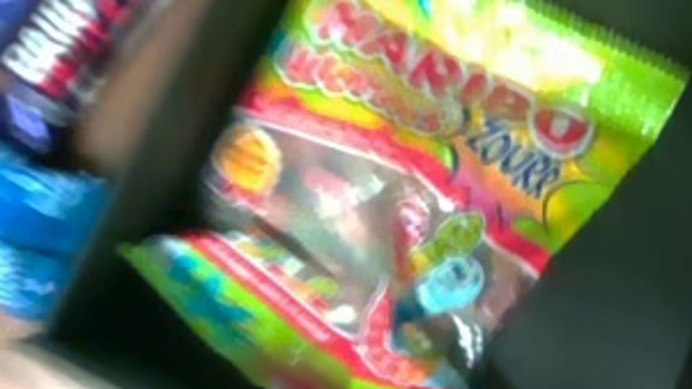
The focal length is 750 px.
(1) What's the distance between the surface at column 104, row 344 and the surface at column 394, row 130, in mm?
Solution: 123
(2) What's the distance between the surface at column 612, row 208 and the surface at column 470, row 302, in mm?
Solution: 68
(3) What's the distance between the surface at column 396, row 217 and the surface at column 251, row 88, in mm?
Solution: 75
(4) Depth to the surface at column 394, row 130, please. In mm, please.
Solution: 266
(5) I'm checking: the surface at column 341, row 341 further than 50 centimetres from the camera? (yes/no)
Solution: no
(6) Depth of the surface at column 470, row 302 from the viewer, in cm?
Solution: 26.9
